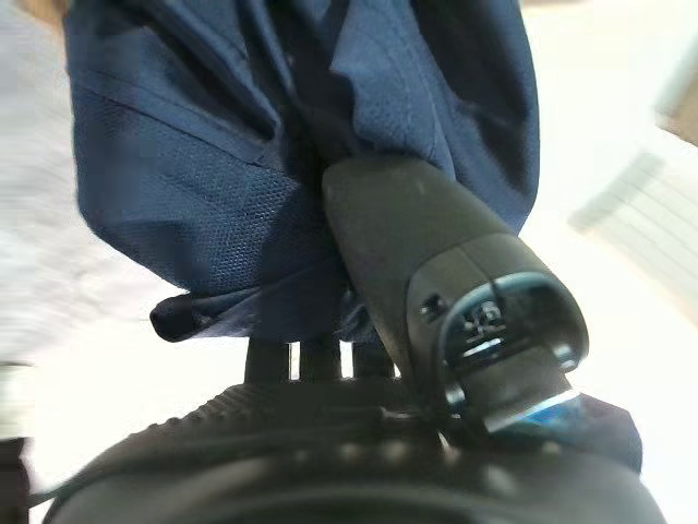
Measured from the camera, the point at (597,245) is 2.48m away.
